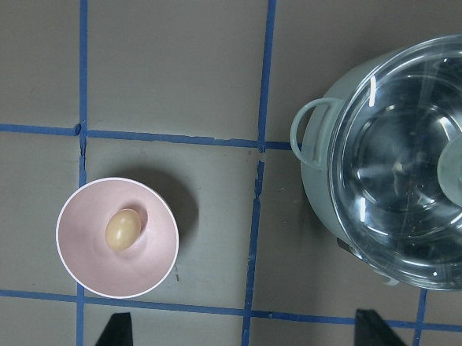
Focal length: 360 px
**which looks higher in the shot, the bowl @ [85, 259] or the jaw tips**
The bowl @ [85, 259] is higher in the shot.

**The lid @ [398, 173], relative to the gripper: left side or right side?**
Right, as far as I can tell.

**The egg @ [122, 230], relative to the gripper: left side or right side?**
Left, as far as I can tell.

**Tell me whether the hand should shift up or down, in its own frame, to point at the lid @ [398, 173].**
For pointing at the lid @ [398, 173], the required vertical shift in the tool frame is up.

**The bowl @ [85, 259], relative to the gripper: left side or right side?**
Left, as far as I can tell.

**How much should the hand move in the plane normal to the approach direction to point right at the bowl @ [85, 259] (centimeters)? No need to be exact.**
It's 18cm left and 7cm down in the gripper's frame.

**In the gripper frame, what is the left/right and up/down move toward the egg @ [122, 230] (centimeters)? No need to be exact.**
The alignment correction needed for the egg @ [122, 230] in the end effector's frame is 13cm left and 3cm down.

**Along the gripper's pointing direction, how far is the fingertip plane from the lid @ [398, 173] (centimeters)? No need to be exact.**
It's 29cm.

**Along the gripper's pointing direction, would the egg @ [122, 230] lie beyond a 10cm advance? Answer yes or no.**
Yes.

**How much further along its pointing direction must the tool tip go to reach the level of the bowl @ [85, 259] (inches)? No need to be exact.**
It's 12in.

